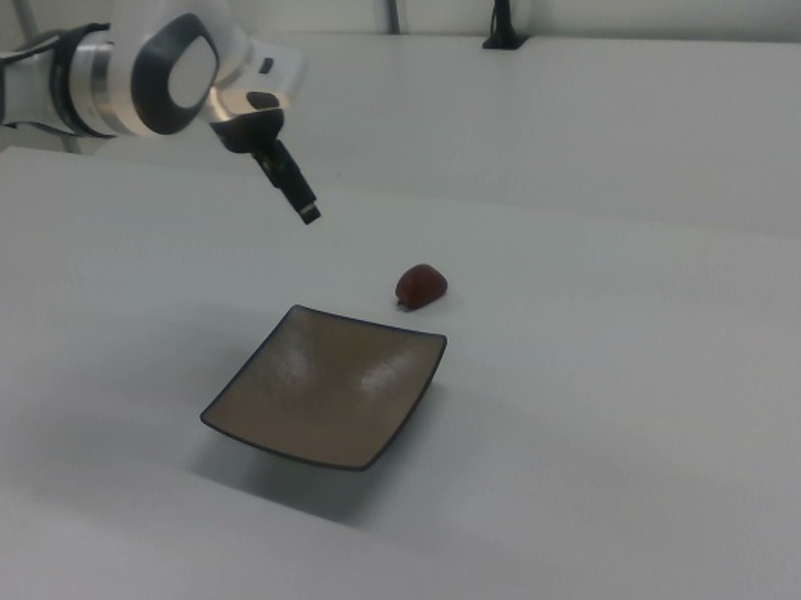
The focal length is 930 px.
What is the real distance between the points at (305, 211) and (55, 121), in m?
0.29
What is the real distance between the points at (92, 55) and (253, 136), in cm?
20.1
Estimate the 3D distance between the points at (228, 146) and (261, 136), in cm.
3.8
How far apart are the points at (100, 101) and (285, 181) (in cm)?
22.7
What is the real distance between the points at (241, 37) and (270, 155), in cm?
13.6
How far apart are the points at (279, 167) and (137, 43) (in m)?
0.22
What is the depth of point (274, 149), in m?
0.98
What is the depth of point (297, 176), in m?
0.97
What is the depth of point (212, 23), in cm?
86.0
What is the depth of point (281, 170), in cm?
95.9
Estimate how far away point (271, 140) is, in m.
0.97
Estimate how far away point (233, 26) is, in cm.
89.6
